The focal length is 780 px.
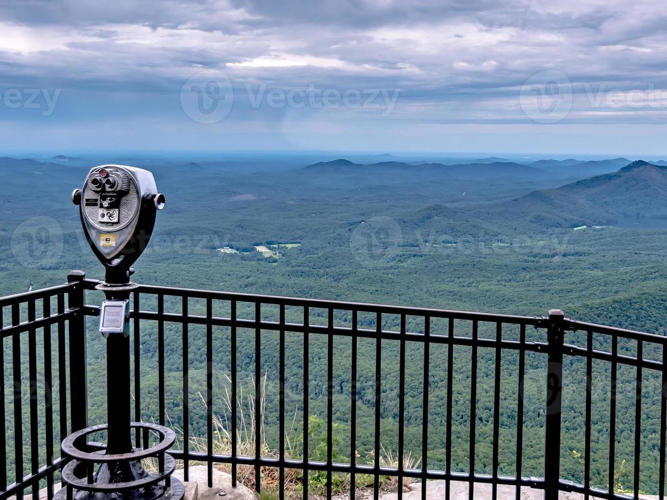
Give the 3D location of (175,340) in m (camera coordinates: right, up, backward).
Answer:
(-9.05, -5.25, -45.45)

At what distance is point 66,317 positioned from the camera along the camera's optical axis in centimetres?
484

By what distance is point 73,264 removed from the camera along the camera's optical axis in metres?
65.0

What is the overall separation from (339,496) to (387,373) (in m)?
30.2

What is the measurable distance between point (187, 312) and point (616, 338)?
256 centimetres

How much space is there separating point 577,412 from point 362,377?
8859 mm

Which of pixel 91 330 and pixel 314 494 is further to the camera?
pixel 91 330

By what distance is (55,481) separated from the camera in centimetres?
564

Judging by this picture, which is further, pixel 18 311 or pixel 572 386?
pixel 572 386

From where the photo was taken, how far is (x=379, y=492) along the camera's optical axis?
5618 mm

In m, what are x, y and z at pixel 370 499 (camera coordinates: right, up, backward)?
(0.26, -1.77, -5.49)

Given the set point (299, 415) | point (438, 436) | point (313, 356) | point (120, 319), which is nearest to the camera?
point (120, 319)

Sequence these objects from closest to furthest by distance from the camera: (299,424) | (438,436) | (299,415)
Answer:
(299,424) → (299,415) → (438,436)

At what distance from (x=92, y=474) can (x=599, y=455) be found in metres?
20.1

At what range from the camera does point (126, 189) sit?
158 inches

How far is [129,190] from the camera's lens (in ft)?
13.2

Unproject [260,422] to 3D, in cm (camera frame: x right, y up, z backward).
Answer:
(-52, -124, -560)

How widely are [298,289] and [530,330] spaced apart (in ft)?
115

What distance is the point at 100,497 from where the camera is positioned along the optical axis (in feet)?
13.5

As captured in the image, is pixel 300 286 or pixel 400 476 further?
pixel 300 286

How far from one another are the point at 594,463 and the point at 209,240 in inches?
2388

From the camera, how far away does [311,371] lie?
34.8 meters

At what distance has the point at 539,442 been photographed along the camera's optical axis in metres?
23.8
